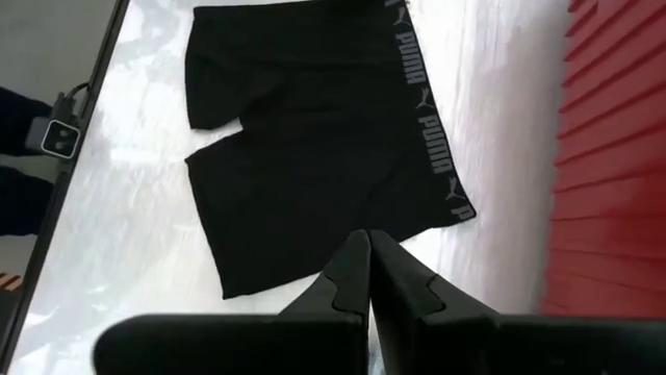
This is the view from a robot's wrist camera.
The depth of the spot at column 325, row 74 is 47.2 cm.
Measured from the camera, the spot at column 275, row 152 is 45.8 cm away.
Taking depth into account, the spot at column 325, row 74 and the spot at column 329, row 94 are 3.1 cm apart.
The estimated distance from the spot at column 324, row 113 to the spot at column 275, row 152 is 8.6 cm.
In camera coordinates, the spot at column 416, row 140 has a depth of 44.7 cm.
